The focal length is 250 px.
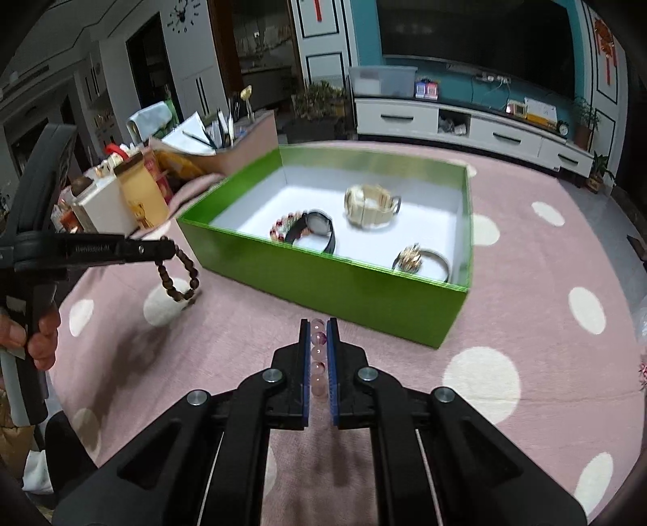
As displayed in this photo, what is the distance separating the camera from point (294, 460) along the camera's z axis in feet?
0.424

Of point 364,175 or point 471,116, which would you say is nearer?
point 364,175

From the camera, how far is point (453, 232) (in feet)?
0.879

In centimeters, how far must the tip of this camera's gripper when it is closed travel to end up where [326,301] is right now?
7.0

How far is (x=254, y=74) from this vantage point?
2464 mm

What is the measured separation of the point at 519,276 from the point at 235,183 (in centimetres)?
36.0

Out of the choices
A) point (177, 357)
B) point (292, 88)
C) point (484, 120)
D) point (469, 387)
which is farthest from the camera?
point (292, 88)

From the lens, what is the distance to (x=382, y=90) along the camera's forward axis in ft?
4.622

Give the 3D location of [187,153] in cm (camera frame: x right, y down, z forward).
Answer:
(-26.9, -21.9, 41.6)

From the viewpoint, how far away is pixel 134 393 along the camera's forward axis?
166 mm

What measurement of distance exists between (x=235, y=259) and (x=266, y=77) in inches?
142.38

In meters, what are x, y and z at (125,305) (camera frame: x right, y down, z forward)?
(-0.257, 0.056, 0.251)

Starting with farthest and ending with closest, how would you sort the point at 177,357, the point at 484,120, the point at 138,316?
the point at 484,120 → the point at 138,316 → the point at 177,357

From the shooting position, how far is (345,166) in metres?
0.328

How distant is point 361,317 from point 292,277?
0.063 metres

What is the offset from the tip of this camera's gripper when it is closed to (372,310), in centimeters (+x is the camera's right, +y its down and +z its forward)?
(3.7, -0.2, 4.9)

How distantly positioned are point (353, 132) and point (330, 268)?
195.1 centimetres

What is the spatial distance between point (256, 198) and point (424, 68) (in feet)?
6.414

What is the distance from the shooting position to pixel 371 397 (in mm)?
69

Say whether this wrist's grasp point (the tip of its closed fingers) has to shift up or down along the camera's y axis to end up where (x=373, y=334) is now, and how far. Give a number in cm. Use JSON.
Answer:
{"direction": "down", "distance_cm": 2.2}

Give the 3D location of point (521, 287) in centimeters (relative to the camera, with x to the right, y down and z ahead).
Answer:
(21.2, 2.6, 19.9)

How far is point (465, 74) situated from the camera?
1.249m

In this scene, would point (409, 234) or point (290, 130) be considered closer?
point (409, 234)

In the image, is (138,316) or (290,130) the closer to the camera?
(138,316)

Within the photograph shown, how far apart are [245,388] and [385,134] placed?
6.231ft

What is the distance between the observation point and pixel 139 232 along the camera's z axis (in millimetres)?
369

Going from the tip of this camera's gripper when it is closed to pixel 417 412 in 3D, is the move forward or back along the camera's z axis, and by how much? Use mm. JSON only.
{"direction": "back", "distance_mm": 67}
